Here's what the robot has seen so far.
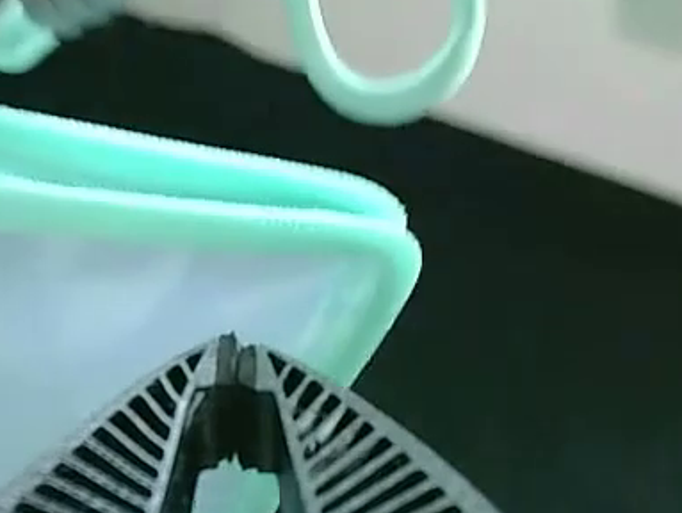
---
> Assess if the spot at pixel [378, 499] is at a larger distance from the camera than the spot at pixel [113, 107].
no
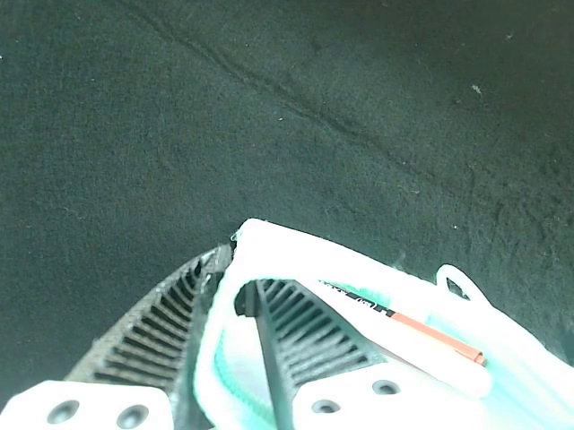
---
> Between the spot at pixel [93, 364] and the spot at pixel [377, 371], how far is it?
2.2 inches
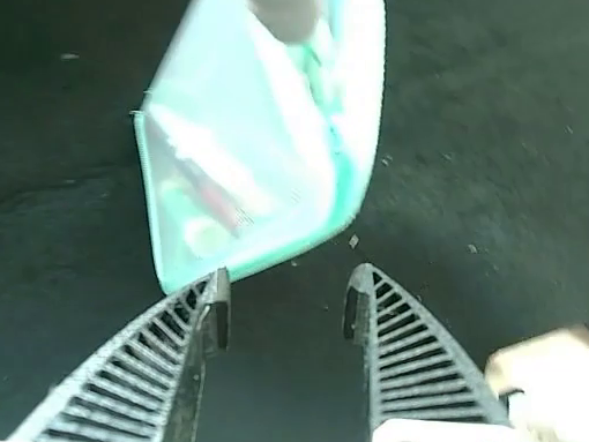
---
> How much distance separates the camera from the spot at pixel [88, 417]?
3.3 inches
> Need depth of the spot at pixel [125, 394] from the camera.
3.5 inches
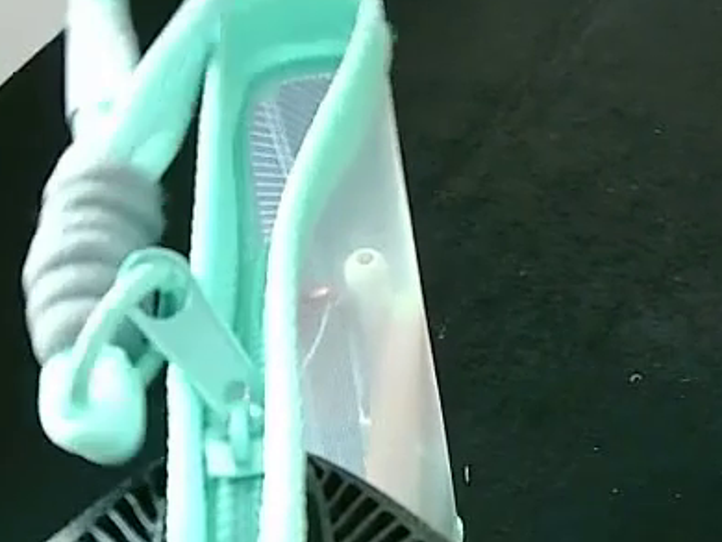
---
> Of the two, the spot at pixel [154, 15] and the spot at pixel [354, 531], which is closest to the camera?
the spot at pixel [354, 531]
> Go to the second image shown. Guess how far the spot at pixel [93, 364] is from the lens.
3.1 inches
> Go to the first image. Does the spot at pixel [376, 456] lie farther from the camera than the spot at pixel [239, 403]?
no
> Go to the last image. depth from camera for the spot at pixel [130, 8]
22.8 inches
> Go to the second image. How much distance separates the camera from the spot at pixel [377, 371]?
3.0 inches
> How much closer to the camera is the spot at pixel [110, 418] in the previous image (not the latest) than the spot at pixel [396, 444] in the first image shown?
0.8 inches
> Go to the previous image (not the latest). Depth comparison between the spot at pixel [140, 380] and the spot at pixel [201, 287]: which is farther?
the spot at pixel [201, 287]
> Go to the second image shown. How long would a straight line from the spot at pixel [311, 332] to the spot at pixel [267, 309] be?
0.6 inches
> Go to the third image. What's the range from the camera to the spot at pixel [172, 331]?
4.4 inches
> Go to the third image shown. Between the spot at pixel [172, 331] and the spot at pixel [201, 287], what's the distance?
0.9 inches
